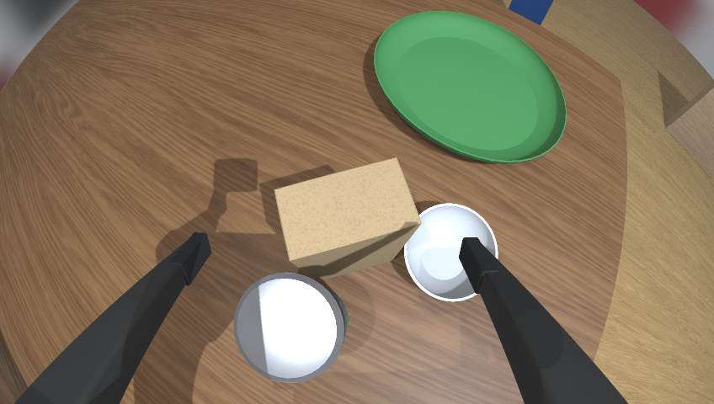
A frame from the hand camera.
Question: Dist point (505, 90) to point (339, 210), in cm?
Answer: 34

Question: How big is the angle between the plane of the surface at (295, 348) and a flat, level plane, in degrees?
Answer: 0

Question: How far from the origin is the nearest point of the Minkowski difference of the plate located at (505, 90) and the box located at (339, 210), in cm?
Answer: 10

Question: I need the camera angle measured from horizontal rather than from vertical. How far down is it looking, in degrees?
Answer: 70

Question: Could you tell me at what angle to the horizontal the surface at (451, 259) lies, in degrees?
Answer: 0

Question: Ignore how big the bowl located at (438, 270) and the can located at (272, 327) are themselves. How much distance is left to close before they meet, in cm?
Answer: 6

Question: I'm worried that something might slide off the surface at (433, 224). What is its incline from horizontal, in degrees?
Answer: 47

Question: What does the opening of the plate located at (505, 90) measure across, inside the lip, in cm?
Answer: 27

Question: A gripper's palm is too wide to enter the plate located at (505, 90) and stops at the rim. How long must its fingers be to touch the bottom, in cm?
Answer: 3

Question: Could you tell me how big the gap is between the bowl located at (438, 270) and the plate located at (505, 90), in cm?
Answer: 6

